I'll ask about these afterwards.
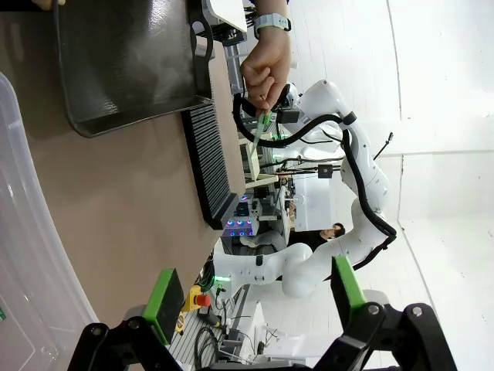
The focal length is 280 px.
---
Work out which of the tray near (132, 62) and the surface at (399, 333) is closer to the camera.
surface at (399, 333)
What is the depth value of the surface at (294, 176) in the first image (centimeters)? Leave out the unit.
282
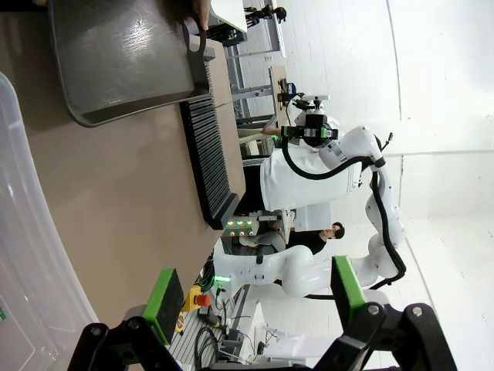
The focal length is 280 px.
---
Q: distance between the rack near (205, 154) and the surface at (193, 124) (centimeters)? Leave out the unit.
9
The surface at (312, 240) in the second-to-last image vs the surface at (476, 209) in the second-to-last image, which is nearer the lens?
surface at (312, 240) in the second-to-last image
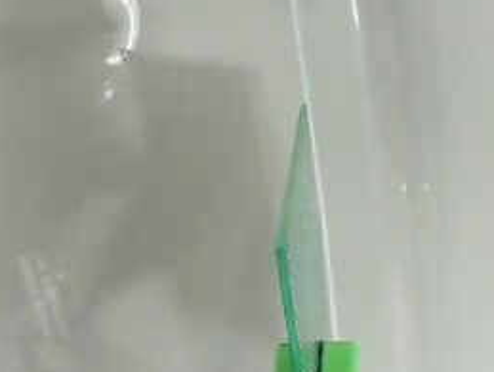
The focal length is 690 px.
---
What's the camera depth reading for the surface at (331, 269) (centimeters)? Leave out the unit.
23
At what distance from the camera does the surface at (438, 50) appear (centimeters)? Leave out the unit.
22
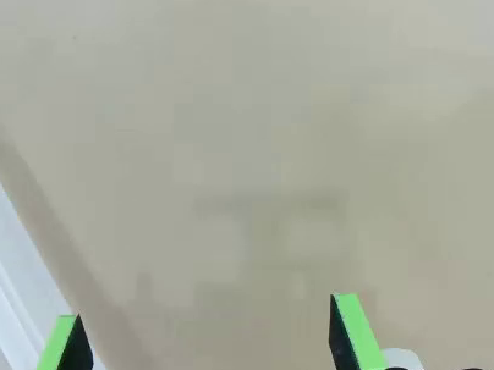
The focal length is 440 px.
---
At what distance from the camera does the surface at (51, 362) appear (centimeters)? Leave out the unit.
10
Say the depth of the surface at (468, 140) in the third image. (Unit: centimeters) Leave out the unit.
23
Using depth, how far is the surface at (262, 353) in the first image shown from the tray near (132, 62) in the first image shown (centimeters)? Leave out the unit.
141
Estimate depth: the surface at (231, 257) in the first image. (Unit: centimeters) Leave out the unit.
105
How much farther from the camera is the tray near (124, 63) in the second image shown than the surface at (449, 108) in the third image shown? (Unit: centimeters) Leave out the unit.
16
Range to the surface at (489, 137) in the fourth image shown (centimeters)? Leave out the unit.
25
